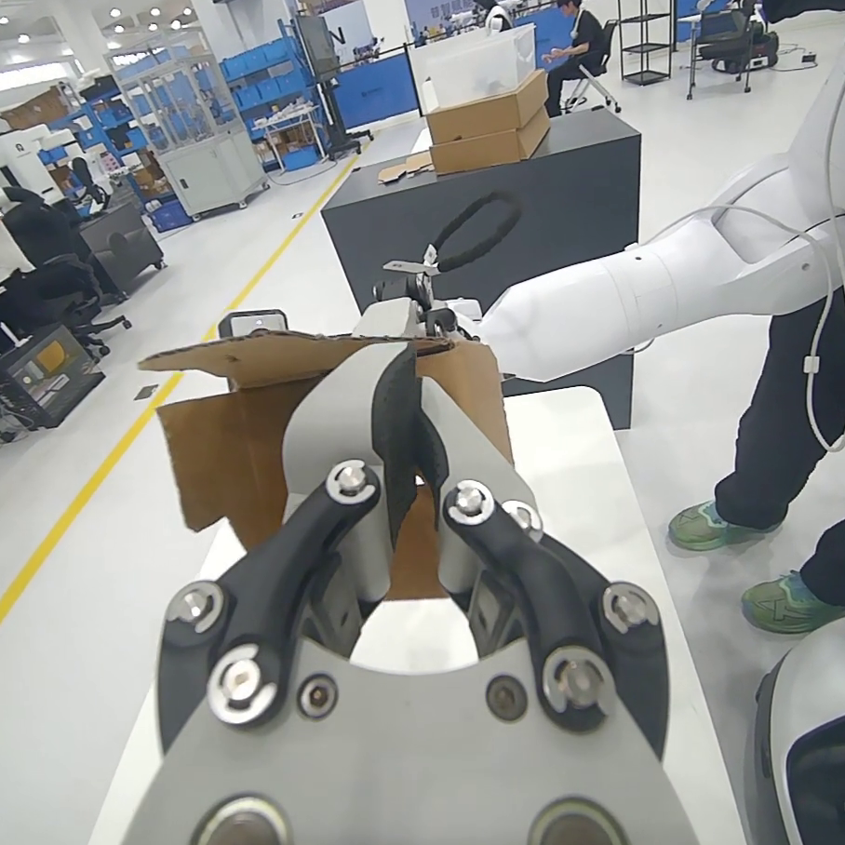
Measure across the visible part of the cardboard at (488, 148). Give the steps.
Physical span ≈ 29.1 cm
Edge pixels: (435, 167), (549, 127)
Span in pixels = √((549 - 435)² + (167 - 127)²) = 121 px
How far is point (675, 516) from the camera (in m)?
1.157
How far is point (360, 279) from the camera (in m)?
1.156
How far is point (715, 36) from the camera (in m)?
3.918
